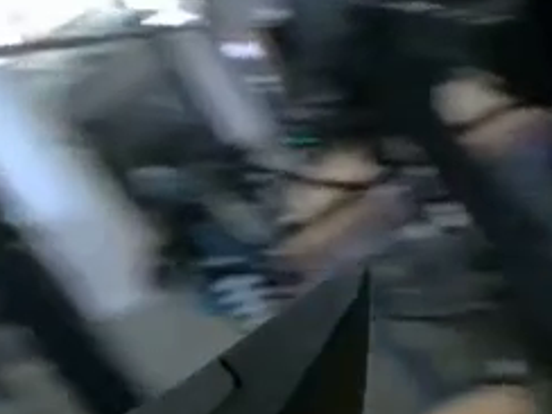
Q: How far would I have to move to get from the spot at pixel (x=229, y=71) to the spot at pixel (x=240, y=401) in a straight line?
[a] 0.9 m
[b] 1.9 m
[c] 3.7 m
[d] 7.3 m
A: c
Q: closer to camera: the spot at pixel (x=335, y=351) or the spot at pixel (x=41, y=207)?
[a] the spot at pixel (x=41, y=207)
[b] the spot at pixel (x=335, y=351)
A: b
Q: What is the true 3D distance from the spot at pixel (x=335, y=351) to the spot at pixel (x=41, y=207)?
[a] 3.0 m
[b] 4.6 m
[c] 2.0 m
A: b
Q: Using depth, how far is the spot at pixel (x=111, y=75) from the spot at pixel (x=139, y=98)?
[a] 0.4 m
[b] 0.8 m
[c] 0.2 m
A: c
Q: closer one? the spot at pixel (x=229, y=71) / the spot at pixel (x=111, y=75)
[a] the spot at pixel (x=111, y=75)
[b] the spot at pixel (x=229, y=71)
A: b
Q: Distance of the spot at pixel (x=139, y=98) from the lens?
[a] 2.4 m
[b] 4.3 m
A: b
Q: Depth ordering question: the spot at pixel (x=114, y=19) in front of the spot at pixel (x=240, y=401) relative to the camera?
[a] Yes
[b] No
A: b
